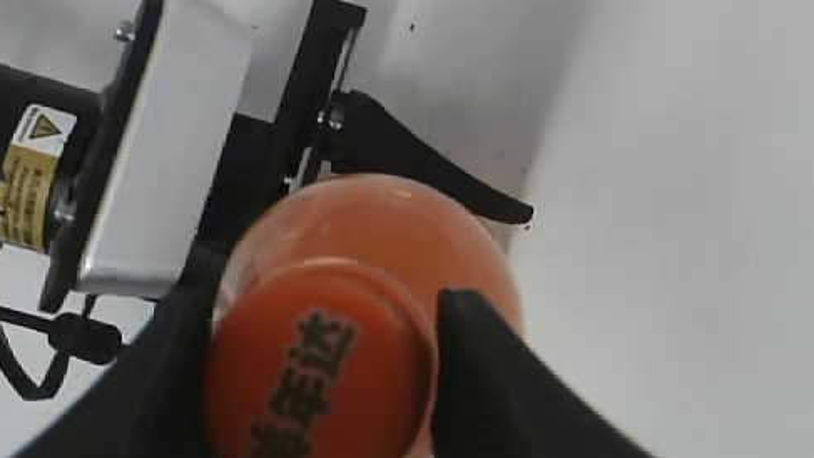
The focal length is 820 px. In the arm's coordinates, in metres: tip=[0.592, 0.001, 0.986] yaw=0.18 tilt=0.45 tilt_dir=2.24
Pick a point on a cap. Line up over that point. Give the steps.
Cap: at (318, 390)
Spot straight below the gripper: (328, 360)
Gap right in the image ≈ 0.002 m
Gap up in the image ≈ 0.000 m
Image right, in the arm's axes = (cos(yaw), sin(yaw)) = (cos(0.18), sin(0.18)) = (0.984, 0.179)
Image up, in the arm's axes = (-sin(yaw), cos(yaw)) = (-0.179, 0.984)
Move = gap right × image right + gap up × image up = 0.002 × (0.984, 0.179) + 0.000 × (-0.179, 0.984) = (0.002, 0.000) m
Target = tip + move = (0.592, 0.001) + (0.002, 0.000) = (0.594, 0.001) m
Distance to move = √(0.002² + 0.000²) = 0.002 m
Already lined up (within 0.02 m)? 0.002 < 0.02, so yes
